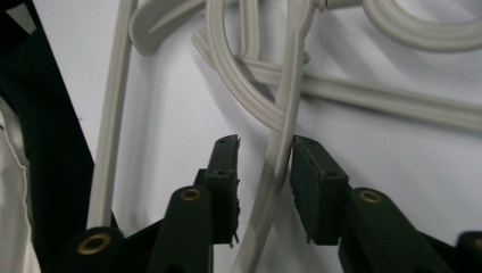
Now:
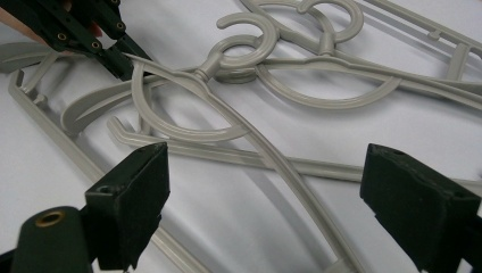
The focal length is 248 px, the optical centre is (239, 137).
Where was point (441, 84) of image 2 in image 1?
out of view
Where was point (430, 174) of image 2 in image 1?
on the gripper
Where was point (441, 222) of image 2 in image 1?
on the gripper
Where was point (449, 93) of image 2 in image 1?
out of view
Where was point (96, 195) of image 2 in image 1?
on the gripper
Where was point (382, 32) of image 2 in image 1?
out of view
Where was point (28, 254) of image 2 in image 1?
on the gripper
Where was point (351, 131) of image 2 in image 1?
out of view
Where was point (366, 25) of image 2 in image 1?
out of view
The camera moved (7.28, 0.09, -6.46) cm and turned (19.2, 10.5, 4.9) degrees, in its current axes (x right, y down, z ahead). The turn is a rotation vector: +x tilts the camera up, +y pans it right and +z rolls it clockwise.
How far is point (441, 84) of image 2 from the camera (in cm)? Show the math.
In image 1: out of view, so can't triangulate
Depth by eye ~ 19.6 cm
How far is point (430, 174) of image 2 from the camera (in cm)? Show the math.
In image 1: it moves with the camera, so can't triangulate
Depth by eye ~ 7.1 cm
